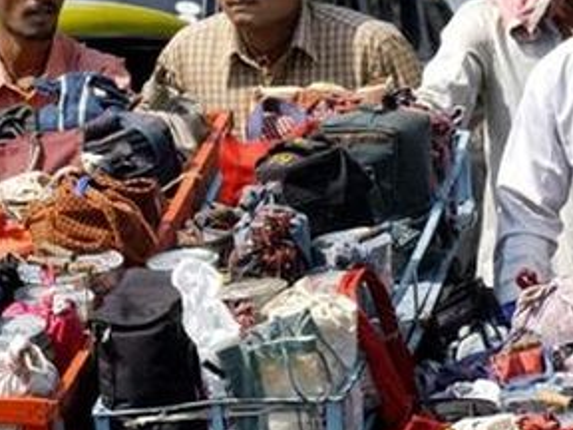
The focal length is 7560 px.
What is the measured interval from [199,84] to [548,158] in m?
2.60

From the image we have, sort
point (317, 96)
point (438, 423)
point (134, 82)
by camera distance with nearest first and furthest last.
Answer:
1. point (438, 423)
2. point (317, 96)
3. point (134, 82)

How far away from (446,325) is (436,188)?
30cm

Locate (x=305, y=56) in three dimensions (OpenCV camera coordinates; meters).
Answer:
(0.05, -0.39, 18.71)

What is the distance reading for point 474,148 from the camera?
19730 mm

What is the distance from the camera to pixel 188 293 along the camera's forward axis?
45.1ft

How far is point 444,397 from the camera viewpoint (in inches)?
582

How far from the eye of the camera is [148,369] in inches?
522

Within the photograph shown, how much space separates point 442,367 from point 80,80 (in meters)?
1.43

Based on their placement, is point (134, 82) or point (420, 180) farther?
point (134, 82)

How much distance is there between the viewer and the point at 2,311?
1386 centimetres

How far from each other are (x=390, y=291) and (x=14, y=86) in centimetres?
421

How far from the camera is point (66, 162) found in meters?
15.6

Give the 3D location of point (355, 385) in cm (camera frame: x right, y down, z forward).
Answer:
(12, 30, 1355)

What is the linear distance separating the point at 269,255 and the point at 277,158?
1.07m

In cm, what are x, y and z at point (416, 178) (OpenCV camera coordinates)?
(28, -8, 1609)

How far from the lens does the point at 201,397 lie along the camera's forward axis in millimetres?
13443

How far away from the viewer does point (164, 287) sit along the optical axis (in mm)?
13724

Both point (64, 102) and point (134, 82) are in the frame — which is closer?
point (64, 102)

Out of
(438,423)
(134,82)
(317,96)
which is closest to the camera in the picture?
(438,423)

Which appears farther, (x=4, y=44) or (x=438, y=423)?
(x=4, y=44)

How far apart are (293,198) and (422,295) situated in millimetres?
722

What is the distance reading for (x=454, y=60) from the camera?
19.1 m
